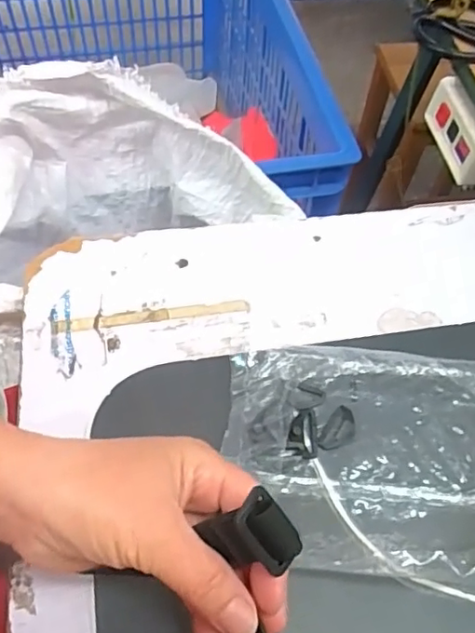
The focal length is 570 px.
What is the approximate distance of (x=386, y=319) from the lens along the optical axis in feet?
1.321

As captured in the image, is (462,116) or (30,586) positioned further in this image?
(462,116)

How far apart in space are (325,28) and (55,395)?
1.766 metres

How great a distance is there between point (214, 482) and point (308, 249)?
0.222 metres

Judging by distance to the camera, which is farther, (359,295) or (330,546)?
(359,295)

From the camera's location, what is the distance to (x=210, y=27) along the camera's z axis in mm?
1316

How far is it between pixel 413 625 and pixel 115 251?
0.304 m

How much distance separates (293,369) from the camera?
0.371 meters

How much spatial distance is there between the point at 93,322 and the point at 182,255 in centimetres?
8.3

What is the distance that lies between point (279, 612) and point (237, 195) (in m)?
0.482

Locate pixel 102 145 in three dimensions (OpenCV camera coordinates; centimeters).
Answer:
(-14.9, -18.9, 62.9)

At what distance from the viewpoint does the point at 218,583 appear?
23.2cm

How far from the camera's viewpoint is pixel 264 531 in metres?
0.230

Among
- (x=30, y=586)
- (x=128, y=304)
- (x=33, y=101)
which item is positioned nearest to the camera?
(x=30, y=586)

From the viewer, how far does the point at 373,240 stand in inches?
17.21

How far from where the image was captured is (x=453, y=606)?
12.16 inches

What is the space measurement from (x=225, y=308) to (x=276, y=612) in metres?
0.207

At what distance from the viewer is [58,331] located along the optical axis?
0.382m

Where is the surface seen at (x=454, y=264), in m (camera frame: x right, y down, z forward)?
(0.167, -0.040, 0.433)

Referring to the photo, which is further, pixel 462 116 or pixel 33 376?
pixel 462 116

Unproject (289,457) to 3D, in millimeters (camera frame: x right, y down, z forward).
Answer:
(31, 85, 342)

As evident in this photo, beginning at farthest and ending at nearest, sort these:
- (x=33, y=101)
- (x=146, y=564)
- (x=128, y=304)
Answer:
(x=33, y=101)
(x=128, y=304)
(x=146, y=564)

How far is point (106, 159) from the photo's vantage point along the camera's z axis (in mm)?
642
